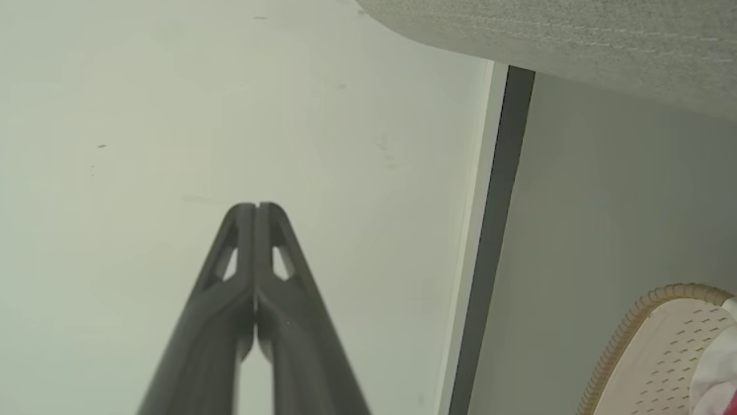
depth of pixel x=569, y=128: 0.686 m
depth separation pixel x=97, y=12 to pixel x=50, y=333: 0.150 m
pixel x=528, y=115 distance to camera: 0.746 m
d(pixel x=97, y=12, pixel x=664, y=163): 0.649 m
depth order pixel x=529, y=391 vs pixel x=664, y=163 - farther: pixel x=529, y=391
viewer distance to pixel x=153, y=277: 0.673 m
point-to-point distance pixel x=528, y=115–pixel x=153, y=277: 0.598 m
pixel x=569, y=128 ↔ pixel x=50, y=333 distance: 0.797 m
